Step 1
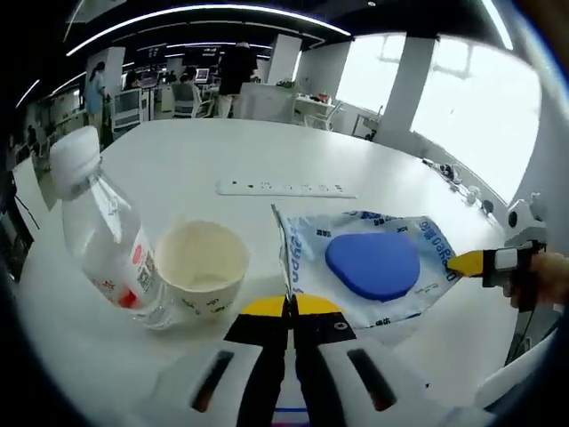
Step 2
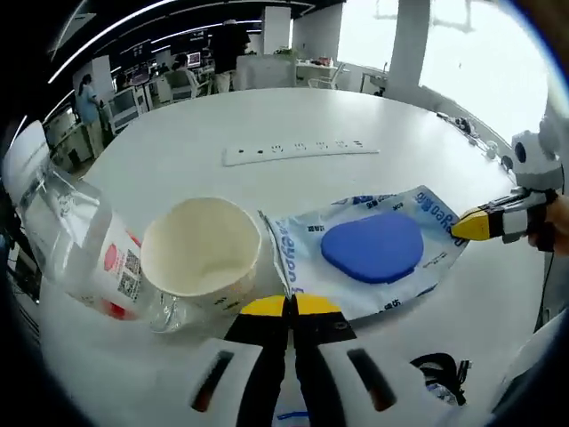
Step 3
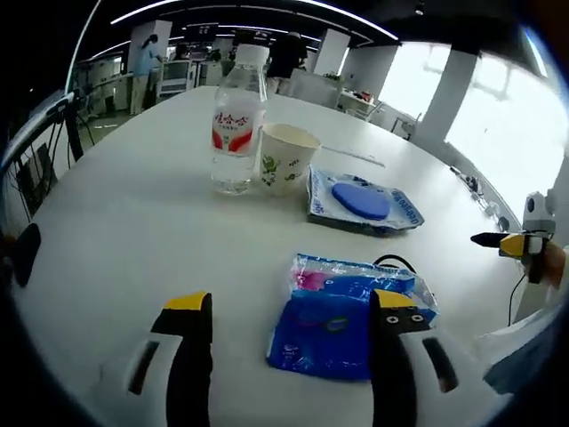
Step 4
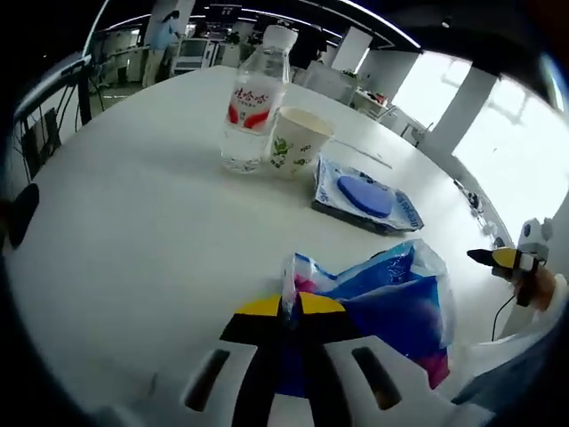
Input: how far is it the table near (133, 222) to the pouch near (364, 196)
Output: Around 30.6cm
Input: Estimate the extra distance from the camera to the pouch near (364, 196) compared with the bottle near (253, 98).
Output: Around 12.1cm
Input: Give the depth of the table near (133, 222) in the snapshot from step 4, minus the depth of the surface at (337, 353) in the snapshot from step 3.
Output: 2.3cm
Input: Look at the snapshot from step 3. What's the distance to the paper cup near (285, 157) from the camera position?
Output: Around 20.6cm
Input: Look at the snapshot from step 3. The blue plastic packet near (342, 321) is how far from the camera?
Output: Around 12.0cm
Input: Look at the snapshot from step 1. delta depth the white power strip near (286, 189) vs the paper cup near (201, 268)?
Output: Around 20.3cm
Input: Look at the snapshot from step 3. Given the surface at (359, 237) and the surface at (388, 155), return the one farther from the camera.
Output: The surface at (388, 155)
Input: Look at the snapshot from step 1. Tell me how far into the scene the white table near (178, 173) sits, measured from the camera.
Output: Around 34.0cm
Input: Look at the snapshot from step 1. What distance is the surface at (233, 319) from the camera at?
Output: Around 16.3cm
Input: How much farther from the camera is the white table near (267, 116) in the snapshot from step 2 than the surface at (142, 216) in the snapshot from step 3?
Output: 26.2cm
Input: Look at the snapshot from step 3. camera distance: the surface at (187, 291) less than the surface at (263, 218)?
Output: Yes
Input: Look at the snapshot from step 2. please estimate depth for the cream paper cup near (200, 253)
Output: Around 13.8cm
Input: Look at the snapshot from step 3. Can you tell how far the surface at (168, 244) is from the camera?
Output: Around 15.9cm
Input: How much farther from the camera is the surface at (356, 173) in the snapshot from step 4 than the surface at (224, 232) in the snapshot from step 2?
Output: 20.3cm
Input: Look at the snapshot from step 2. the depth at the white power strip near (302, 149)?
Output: Around 31.7cm
